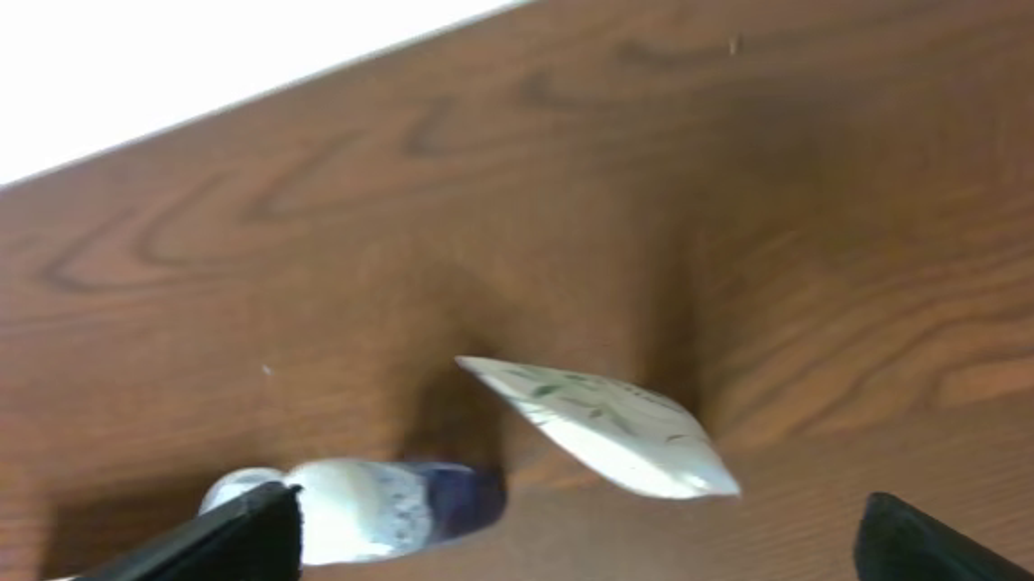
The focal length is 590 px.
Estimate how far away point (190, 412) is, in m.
0.42
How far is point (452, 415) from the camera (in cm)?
37.4
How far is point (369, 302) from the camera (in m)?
0.41
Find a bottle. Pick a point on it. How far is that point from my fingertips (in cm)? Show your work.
Where the fingertips would meet: at (570, 537), depth ≈ 9.5 cm
Bottle: at (387, 511), depth ≈ 25.6 cm
Ahead = object depth - fingertip depth = 25.6 - 9.5 = 16.1 cm
Right of the fingertips ≈ -8.1 cm
Down from the fingertips ≈ 4.8 cm
Straight-line distance = sqrt(ahead^2 + right^2 + down^2) = sqrt(16.1^2 + (-8.1)^2 + 4.8^2) = 18.7 cm
